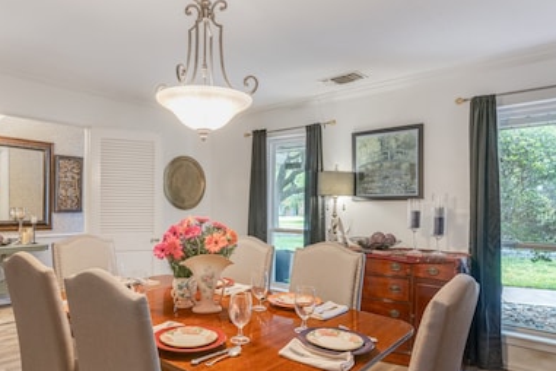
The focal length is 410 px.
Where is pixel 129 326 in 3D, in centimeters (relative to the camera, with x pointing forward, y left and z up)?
(105, 40, -38)

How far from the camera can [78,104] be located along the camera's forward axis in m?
3.97

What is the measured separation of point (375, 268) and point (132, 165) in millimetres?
2623

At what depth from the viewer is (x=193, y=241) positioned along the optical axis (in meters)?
1.88

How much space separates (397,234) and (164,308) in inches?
100

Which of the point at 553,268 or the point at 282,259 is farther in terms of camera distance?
the point at 282,259

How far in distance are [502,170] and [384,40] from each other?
56.6 inches

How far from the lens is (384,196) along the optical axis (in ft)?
12.9

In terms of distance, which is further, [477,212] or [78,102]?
[78,102]

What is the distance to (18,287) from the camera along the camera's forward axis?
1.56 m

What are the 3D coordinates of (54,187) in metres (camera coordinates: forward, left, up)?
(5.42, 3.11, -0.04)

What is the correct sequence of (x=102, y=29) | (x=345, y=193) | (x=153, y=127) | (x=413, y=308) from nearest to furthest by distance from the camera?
(x=102, y=29) < (x=413, y=308) < (x=345, y=193) < (x=153, y=127)

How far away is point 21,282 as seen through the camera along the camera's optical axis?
1532mm

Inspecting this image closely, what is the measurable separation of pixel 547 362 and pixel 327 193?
211 cm

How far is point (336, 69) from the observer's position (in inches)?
142

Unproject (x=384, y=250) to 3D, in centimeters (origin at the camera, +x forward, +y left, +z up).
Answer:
(358, -90, -57)

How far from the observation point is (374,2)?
250cm

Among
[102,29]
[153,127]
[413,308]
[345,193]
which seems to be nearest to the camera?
[102,29]

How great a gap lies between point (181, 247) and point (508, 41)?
8.94 ft

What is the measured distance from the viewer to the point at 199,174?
16.8 ft

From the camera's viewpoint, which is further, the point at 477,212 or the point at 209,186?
the point at 209,186

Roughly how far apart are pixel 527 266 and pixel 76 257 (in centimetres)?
335

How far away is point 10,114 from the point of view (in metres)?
3.48
